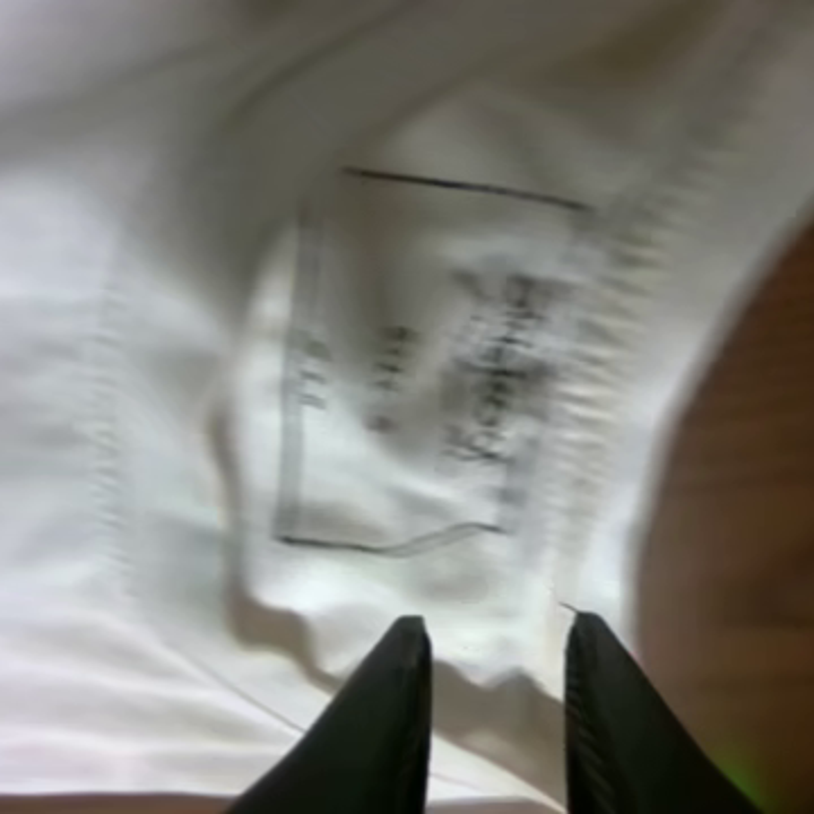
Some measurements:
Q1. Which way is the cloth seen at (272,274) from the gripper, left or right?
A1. Left.

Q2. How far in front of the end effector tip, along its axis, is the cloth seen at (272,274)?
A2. 1.5 inches.

